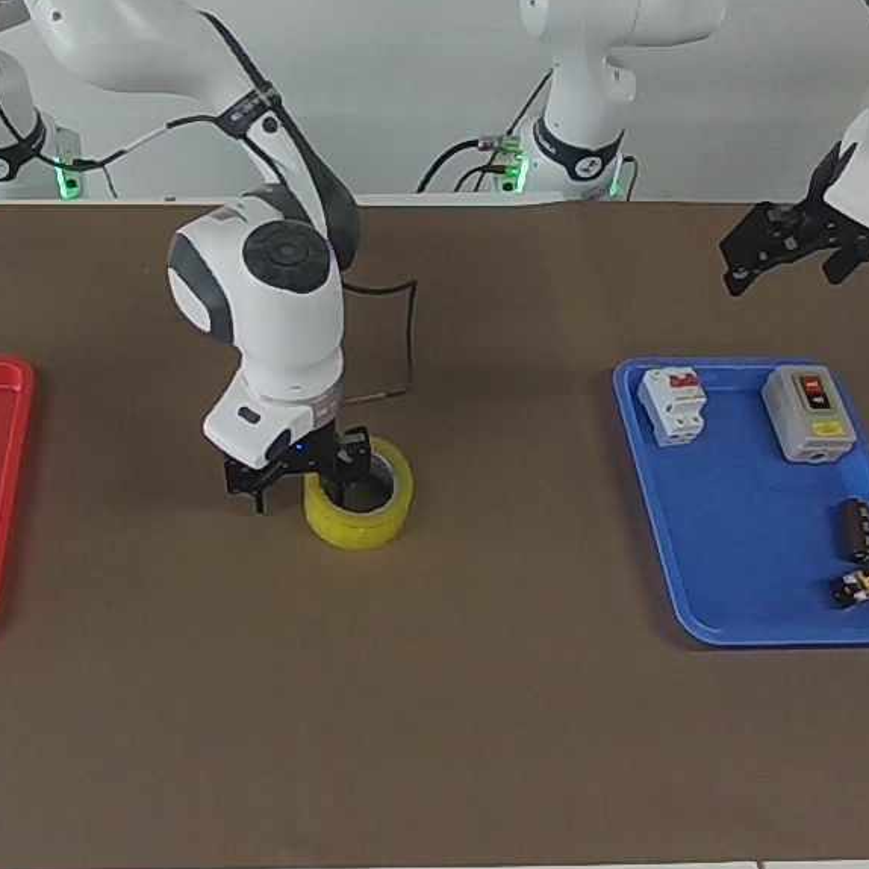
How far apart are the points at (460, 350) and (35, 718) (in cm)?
61.3
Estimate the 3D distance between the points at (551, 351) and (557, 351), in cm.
0.7
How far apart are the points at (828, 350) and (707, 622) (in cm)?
42.7
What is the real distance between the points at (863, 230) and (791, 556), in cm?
42.0
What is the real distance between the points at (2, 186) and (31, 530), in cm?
57.0
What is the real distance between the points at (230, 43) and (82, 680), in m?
0.593
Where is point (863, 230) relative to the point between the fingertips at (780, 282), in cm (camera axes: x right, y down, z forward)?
-0.6, -2.3, -12.7
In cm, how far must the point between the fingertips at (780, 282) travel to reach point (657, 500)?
27.5
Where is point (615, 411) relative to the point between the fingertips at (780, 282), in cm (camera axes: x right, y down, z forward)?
-5.4, 11.7, 25.3
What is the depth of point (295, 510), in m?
0.980
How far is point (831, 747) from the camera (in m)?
0.849
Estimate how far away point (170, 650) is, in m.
0.890
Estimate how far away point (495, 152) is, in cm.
144.4
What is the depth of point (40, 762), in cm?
82.7
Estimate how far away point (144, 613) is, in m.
0.910
